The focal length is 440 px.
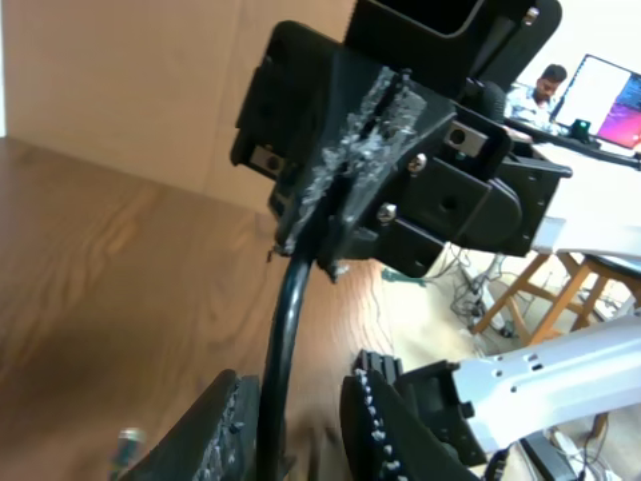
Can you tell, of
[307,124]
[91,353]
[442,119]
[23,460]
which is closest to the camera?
[442,119]

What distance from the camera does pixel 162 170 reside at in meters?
0.888

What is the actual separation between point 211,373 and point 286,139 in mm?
422

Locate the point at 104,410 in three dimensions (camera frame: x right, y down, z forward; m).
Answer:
(-0.227, 0.179, 0.444)

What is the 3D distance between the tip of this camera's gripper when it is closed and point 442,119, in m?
0.099

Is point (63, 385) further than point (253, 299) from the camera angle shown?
No

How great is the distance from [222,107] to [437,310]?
2.006 meters

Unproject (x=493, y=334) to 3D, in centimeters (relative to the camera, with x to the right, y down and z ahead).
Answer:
(96.9, 52.9, 247.0)

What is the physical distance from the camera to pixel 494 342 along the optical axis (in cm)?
241.4

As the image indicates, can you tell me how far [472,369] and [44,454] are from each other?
1.309 feet

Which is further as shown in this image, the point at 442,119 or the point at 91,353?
the point at 91,353

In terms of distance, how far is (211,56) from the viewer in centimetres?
78.5

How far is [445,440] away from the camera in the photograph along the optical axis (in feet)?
1.176

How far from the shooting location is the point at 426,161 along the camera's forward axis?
160mm

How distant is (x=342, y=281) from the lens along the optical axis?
805mm

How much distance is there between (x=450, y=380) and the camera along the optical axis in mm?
387

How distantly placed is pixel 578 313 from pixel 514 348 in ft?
1.214

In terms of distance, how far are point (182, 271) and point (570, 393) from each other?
1.759ft

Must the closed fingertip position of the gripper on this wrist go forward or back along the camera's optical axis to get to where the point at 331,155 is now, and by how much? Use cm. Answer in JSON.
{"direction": "forward", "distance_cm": 2.0}

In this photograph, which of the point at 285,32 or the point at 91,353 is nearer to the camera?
the point at 285,32

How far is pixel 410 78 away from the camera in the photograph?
163mm

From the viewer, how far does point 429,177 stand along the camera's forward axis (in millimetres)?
168

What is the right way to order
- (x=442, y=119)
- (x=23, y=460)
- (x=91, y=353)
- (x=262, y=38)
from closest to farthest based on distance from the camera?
(x=442, y=119) < (x=23, y=460) < (x=91, y=353) < (x=262, y=38)

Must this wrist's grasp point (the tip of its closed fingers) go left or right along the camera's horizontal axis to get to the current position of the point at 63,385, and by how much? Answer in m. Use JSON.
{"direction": "left", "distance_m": 0.271}

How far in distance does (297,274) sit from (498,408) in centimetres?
32.0

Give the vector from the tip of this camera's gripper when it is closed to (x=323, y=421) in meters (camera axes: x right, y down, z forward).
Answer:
(0.009, 0.186, 0.431)

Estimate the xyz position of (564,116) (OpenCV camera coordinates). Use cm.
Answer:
(132.9, -67.5, 240.8)
